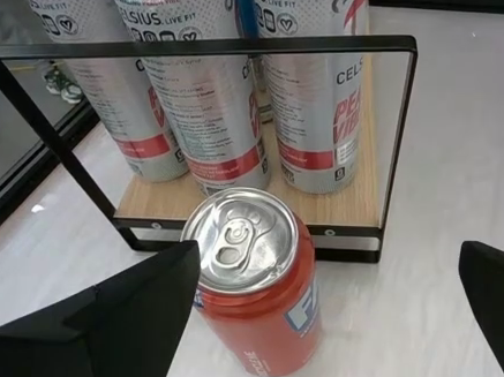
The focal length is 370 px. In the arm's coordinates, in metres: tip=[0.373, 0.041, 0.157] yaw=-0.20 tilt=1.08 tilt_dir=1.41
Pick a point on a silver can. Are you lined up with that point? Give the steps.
Silver can: at (73, 4)
Spot straight below the gripper: below the picture
Offset right in the picture ≈ -0.118 m
Offset up in the picture ≈ 0.134 m
Picture right, in the arm's axes = (cos(yaw), sin(yaw)) = (cos(-0.20), sin(-0.20)) = (0.980, -0.199)
Picture up, in the arm's axes = (-sin(yaw), cos(yaw)) = (0.199, 0.980)
Move = offset right × picture right + offset up × picture up = -0.118 × (0.980, -0.199) + 0.134 × (0.199, 0.980) = (-0.089, 0.155) m
Goal = tip + move = (0.373, 0.041) + (-0.089, 0.155) = (0.284, 0.196) m
Length of the move = √((-0.089)² + 0.155²) = 0.179 m
Lined up (within 0.02 m)? 0.179 ≥ 0.02, so no
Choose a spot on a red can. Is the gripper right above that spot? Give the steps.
Red can: at (257, 288)
Spot straight below the gripper: below the picture
Offset right in the picture ≈ -0.027 m
Offset up in the picture ≈ 0.012 m
Picture right, in the arm's axes = (cos(yaw), sin(yaw)) = (cos(-0.20), sin(-0.20)) = (0.980, -0.199)
Picture up, in the arm's axes = (-sin(yaw), cos(yaw)) = (0.199, 0.980)
Move = offset right × picture right + offset up × picture up = -0.027 × (0.980, -0.199) + 0.012 × (0.199, 0.980) = (-0.024, 0.017) m
Goal = tip + move = (0.373, 0.041) + (-0.024, 0.017) = (0.349, 0.058) m
Length of the move = √((-0.024)² + 0.017²) = 0.029 m
Lined up (within 0.02 m)? 0.029 ≥ 0.02, so no
